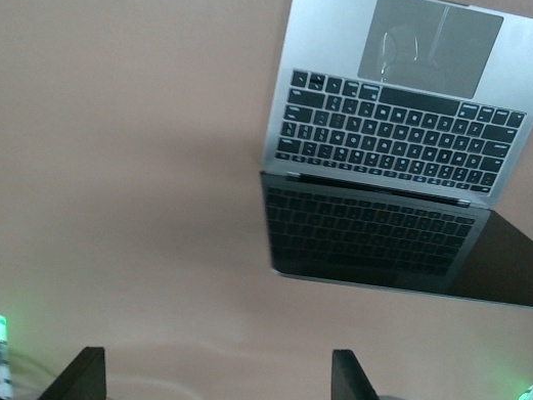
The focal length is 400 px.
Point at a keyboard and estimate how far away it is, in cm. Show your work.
Position in the image: (342, 124)
Opposite edges: (284, 113), (507, 153)
Apparent span = sqrt((507 - 284)^2 + (153 - 113)^2) = 227 px
Real span: about 27.2 cm
Depth = focal length * real span / apparent span = 400 * 27.2 / 227 = 47.9 cm
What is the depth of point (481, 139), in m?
0.460
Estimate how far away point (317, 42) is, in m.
0.411
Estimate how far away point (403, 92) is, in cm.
43.4
